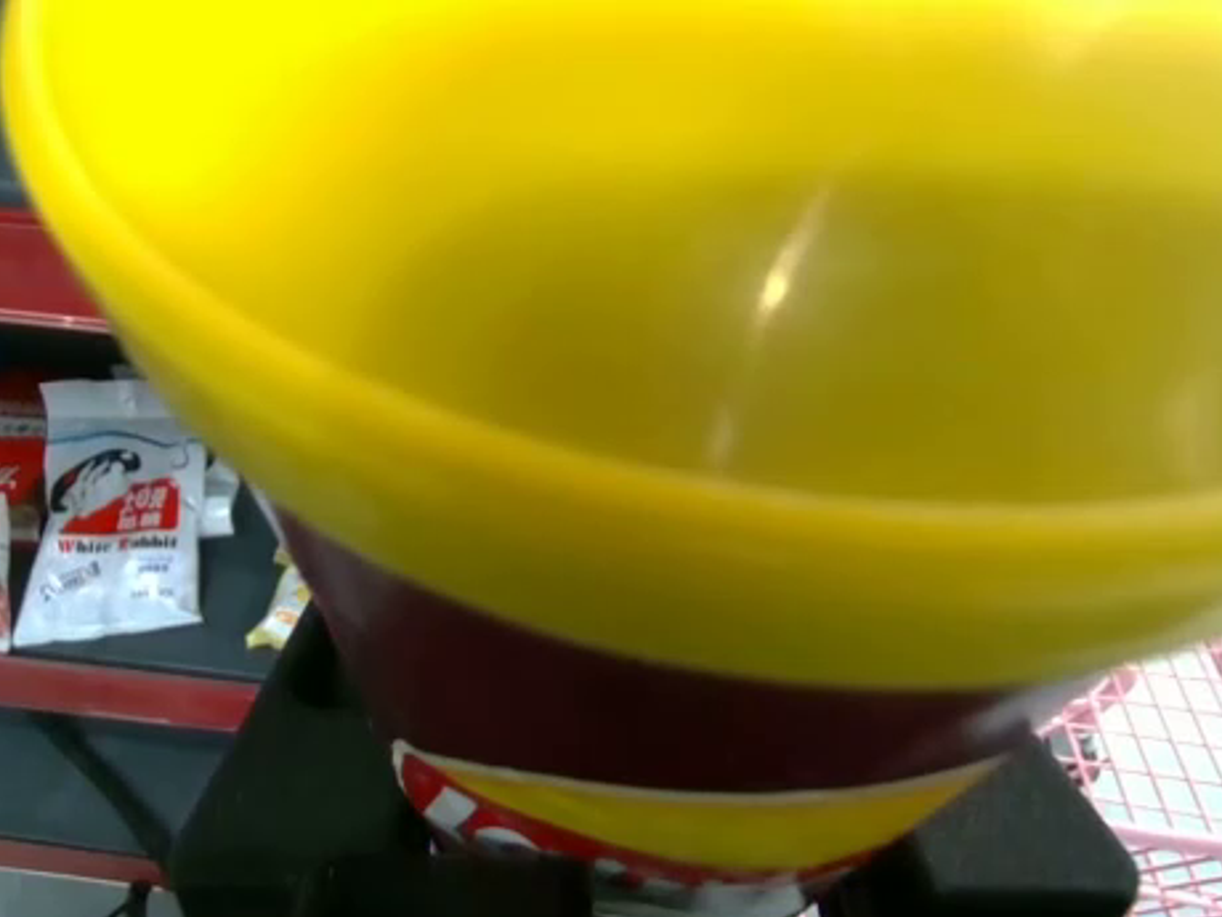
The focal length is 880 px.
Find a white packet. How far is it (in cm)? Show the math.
Location: (115, 575)
Opposite edges: (107, 632), (112, 380)
Size in the image = sqrt((112 - 107)**2 + (632 - 380)**2) = 252 px
Physical size ~ 20.7 cm
Distance from the camera = focal length * physical size / size in the image = 880 * 20.7 / 252 = 72.3 cm
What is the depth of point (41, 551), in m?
0.67
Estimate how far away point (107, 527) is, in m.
0.67
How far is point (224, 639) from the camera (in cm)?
65.8
